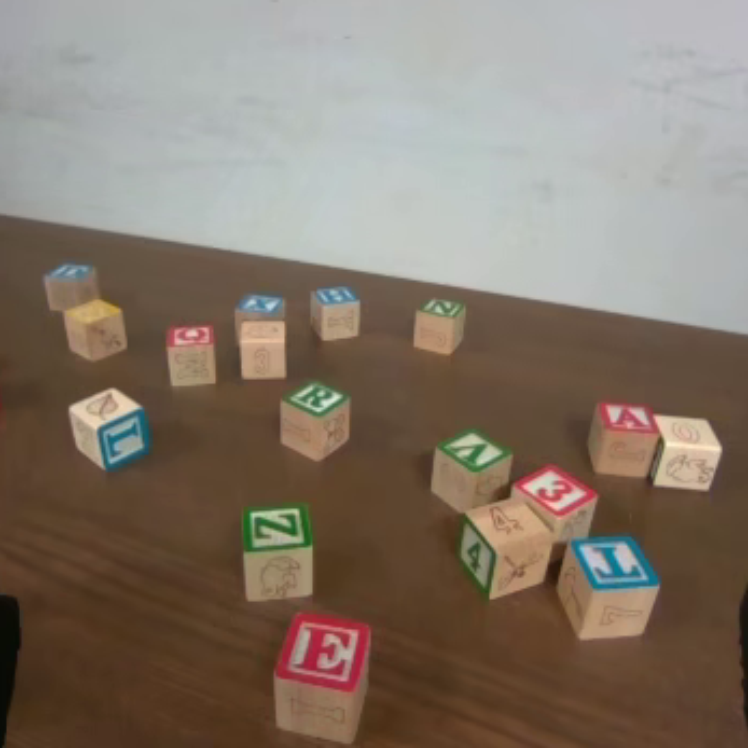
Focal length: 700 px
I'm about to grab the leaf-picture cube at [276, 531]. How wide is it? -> Around 3 cm
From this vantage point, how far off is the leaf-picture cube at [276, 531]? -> Around 31 cm
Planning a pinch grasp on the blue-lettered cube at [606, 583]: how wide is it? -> Around 4 cm
